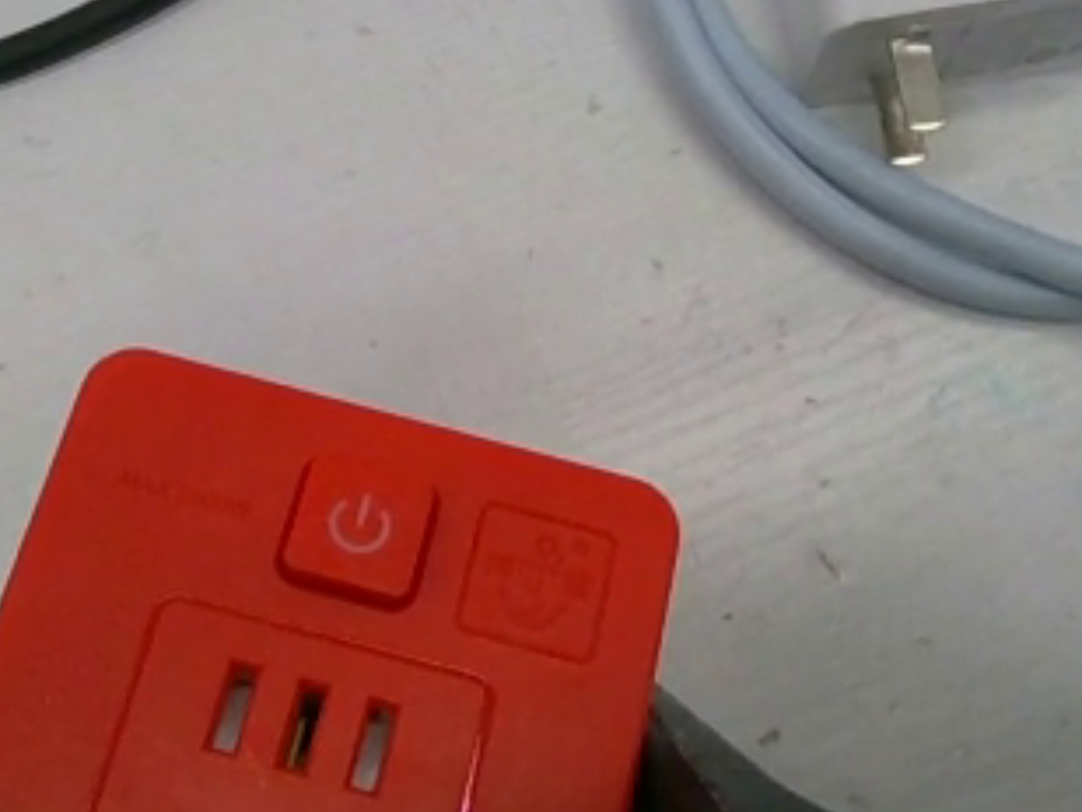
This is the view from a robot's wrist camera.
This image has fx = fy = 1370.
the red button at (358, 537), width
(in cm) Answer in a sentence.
The width of the red button at (358, 537) is 1.2 cm.
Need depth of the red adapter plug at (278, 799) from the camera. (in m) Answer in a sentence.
Looking through the camera, the red adapter plug at (278, 799) is about 0.114 m away.
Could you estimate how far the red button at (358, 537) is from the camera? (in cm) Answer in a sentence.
From where the picture was taken, the red button at (358, 537) is about 11.9 cm away.
